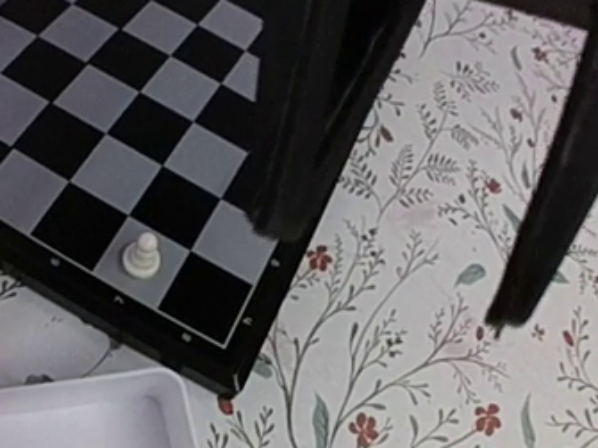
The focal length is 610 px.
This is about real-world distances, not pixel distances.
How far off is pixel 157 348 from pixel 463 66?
0.310 metres

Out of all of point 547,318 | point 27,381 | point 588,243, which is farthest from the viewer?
point 588,243

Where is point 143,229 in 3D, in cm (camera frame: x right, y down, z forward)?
(-6.8, 0.2, 26.0)

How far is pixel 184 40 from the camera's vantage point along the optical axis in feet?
1.051

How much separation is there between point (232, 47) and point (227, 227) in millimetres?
114

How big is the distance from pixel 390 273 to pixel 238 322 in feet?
0.319

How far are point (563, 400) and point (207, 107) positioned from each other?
257mm

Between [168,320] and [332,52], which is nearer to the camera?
[332,52]

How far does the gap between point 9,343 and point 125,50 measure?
6.29 inches

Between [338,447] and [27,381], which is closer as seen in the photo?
[27,381]

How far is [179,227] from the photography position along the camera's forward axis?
267 mm

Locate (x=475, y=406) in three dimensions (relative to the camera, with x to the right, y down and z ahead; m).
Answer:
(0.092, 0.094, 0.298)

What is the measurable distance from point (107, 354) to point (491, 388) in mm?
197

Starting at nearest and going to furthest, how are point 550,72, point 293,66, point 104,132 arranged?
point 293,66 → point 104,132 → point 550,72

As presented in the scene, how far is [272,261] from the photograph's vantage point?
10.86 inches

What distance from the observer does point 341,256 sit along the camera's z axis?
1.023ft

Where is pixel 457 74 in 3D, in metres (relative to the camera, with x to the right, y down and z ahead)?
(0.115, -0.109, 0.422)

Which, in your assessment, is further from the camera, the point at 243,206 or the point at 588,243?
the point at 588,243

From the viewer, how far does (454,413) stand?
0.292m

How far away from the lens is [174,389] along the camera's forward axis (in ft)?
0.729

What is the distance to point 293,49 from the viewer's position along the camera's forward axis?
0.311ft

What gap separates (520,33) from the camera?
0.489 m

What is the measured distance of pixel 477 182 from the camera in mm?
375
